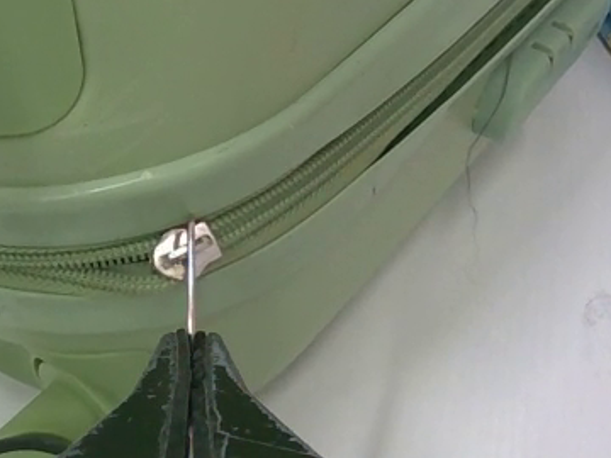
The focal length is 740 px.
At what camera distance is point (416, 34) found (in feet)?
0.606

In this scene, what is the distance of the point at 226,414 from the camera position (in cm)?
9.6

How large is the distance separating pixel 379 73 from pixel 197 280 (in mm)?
65

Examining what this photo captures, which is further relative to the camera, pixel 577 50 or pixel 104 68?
pixel 577 50

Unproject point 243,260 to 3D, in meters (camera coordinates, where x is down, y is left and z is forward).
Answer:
(0.008, 0.015, 0.174)

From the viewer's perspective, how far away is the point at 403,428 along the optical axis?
25.8cm

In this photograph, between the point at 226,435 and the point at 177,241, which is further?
the point at 177,241

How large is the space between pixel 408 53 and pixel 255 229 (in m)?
0.058

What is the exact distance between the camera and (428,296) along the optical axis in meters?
0.300

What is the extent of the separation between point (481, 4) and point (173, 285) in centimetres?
11.2

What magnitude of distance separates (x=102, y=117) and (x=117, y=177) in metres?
0.014

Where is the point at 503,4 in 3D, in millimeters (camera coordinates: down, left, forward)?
(-64, -55, 223)

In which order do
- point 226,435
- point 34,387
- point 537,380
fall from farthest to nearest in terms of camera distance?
point 537,380 > point 34,387 > point 226,435

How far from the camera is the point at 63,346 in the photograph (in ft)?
0.624

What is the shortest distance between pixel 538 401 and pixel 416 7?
15.3 cm

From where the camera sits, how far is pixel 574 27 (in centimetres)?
27.7

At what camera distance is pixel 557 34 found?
26.8 cm

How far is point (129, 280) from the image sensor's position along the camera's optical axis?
0.162 metres

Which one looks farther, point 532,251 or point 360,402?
point 532,251

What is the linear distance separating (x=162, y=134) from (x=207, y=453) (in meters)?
0.075

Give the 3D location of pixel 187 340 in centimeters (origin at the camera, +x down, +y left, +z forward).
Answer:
(2.1, 2.2, 13.4)

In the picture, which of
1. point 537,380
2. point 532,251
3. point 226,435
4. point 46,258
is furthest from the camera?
point 532,251

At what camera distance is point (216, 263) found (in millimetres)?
168
